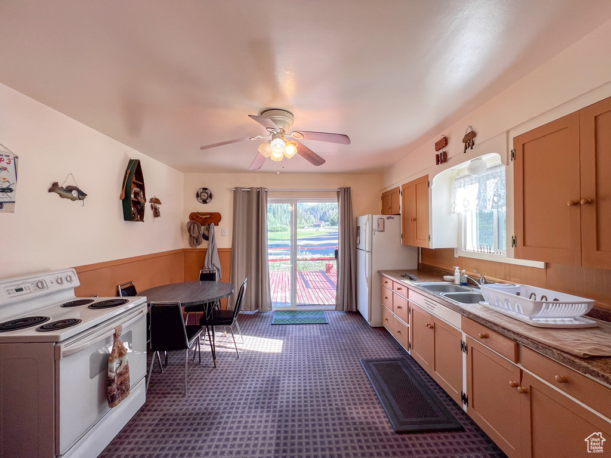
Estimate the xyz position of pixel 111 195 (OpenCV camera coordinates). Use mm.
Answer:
(-2117, -362, 2818)

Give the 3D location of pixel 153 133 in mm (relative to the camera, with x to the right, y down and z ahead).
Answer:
(-1594, -1001, 2695)

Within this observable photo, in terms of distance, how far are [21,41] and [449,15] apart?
219 cm

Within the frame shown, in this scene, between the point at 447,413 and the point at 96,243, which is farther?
the point at 96,243

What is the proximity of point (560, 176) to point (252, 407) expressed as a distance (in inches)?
108

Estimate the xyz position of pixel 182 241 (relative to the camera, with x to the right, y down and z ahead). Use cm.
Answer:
(-219, 22, 460)

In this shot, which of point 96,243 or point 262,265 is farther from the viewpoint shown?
point 262,265

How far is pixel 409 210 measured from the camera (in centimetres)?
358

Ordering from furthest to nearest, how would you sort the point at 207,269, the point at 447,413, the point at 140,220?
the point at 207,269, the point at 140,220, the point at 447,413

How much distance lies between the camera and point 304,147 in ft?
7.45

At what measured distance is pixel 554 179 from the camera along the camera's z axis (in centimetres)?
155

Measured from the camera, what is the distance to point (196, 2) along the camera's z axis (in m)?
1.15

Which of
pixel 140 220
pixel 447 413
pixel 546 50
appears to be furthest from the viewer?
pixel 140 220

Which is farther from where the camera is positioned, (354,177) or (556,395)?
(354,177)

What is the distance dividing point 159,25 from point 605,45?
2.26 meters

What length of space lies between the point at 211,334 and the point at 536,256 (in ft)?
12.2

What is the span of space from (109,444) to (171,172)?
3525mm

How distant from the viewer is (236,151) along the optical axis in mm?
3309

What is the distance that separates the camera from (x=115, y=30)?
1.30 m

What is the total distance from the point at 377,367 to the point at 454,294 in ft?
3.73

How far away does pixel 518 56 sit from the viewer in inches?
60.6

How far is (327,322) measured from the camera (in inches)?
162

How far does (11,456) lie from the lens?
1409 millimetres
